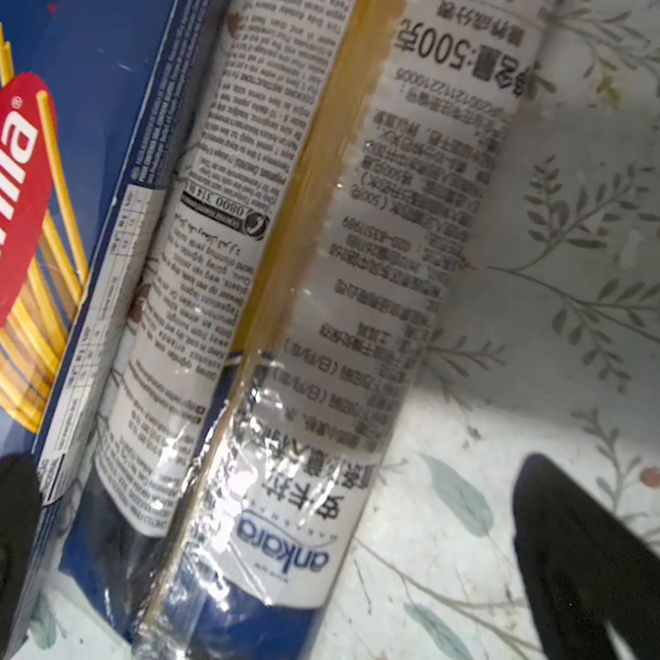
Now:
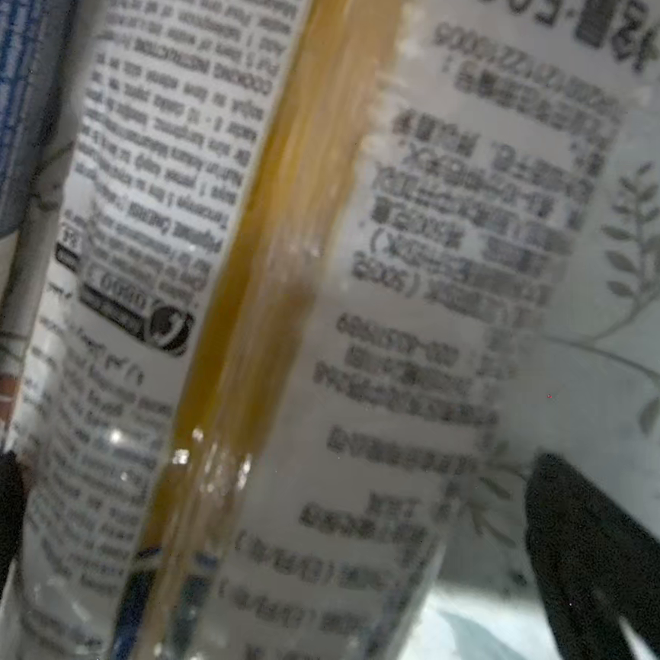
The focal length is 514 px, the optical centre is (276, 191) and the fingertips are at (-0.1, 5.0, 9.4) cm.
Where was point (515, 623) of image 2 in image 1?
[473, 465]
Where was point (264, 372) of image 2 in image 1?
[303, 248]
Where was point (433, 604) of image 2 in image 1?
[415, 447]
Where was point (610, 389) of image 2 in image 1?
[533, 302]
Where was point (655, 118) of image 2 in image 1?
[555, 128]
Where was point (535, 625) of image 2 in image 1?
[486, 467]
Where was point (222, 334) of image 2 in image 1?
[283, 227]
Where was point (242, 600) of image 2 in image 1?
[285, 379]
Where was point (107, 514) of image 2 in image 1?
[213, 330]
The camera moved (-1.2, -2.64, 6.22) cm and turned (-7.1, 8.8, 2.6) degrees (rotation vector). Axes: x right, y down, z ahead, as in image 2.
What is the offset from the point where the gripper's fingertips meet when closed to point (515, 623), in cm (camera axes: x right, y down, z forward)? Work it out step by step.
Same point in image 1: (473, 465)
Lens distortion: small
With the camera's turn undone = (473, 465) rotated by (7.1, -8.8, -2.6) degrees = (389, 371)
Shift in y = 371 - 623 = -252 px
Pixels from centre = 371 - 191 = 180 px
Depth = (focal length * move down - pixels from centre * move ahead) / shift = (514 * (-2.64) - 180 * 6.22) / (-252) = (-1356.96 - 1119.6) / (-252) = -2476.56 / (-252) = 9.8 cm
Right of the camera: about 4.6 cm
Down from the camera: about 7.8 cm
Offset = (right, down, depth) - fingertips = (4.6, 7.8, 9.8) - (-0.1, 5.0, 9.4) = (4.7, 2.8, 0.4) cm
Between the fingers? no
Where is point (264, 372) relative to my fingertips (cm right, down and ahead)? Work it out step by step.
Same point in image 1: (303, 248)
Lens distortion: small
With the camera's turn undone = (303, 248) rotated by (7.1, -8.8, -2.6) degrees = (225, 185)
Shift in y = 185 - 372 = -187 px
Pixels from centre = 185 - 191 = -6 px
Depth = (focal length * move down - pixels from centre * move ahead) / shift = (514 * (-2.64) - (-6) * 6.22) / (-187) = (-1356.96 - (-37.32)) / (-187) = -1319.64 / (-187) = 7.1 cm
Right of the camera: about -0.2 cm
Down from the camera: about 2.3 cm
Offset = (right, down, depth) - fingertips = (-0.2, 2.3, 7.1) - (-0.1, 5.0, 9.4) = (-0.1, -2.7, -2.3) cm
Between the fingers? no
